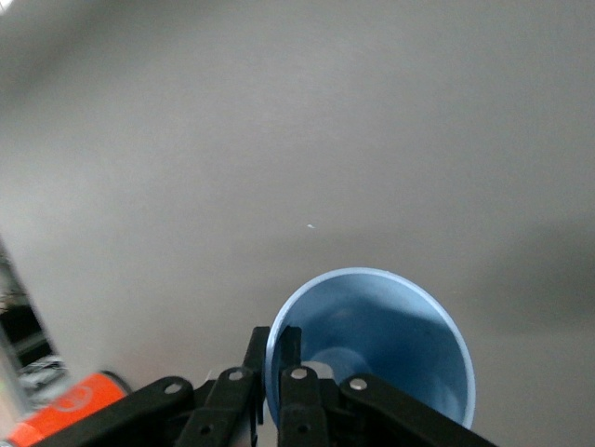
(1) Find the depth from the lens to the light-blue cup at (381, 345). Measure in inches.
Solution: 8 in
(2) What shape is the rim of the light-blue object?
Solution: The rim is round.
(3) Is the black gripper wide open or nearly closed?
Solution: Nearly closed
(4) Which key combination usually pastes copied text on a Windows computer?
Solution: Ctrl and V
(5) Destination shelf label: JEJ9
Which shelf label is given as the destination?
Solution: The destination shelf label is JEJ9.
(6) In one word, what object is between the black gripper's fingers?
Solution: Cup
